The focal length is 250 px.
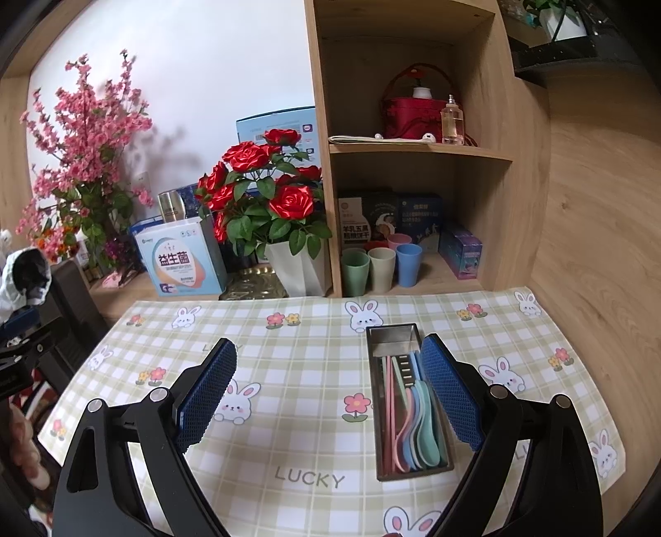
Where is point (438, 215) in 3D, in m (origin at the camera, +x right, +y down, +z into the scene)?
(0.366, -0.194, 0.764)

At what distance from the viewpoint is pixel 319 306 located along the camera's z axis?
0.579 metres

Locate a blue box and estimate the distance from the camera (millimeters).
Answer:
[181, 264], 682 millimeters

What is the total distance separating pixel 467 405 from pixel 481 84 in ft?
2.366

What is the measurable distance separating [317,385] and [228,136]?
82.3 centimetres

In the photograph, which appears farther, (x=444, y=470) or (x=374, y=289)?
(x=374, y=289)

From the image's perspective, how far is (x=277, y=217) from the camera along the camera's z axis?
476mm

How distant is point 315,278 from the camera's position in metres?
0.610

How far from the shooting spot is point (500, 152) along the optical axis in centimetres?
40.7

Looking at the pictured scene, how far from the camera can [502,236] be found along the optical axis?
19.96 inches

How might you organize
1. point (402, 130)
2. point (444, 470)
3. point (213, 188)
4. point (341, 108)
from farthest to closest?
1. point (341, 108)
2. point (402, 130)
3. point (213, 188)
4. point (444, 470)

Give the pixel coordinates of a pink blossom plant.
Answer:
[83, 165]

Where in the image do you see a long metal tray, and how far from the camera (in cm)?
[394,332], 45.9 cm

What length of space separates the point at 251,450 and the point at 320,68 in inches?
25.28

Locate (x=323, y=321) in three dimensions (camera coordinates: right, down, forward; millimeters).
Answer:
(-5, 101, 546)

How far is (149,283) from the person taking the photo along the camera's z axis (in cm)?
85.0

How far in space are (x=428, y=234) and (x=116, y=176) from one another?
3.871ft

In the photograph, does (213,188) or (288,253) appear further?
(288,253)

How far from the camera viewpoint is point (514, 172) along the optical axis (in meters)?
0.417

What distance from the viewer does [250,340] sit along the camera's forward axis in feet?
1.672
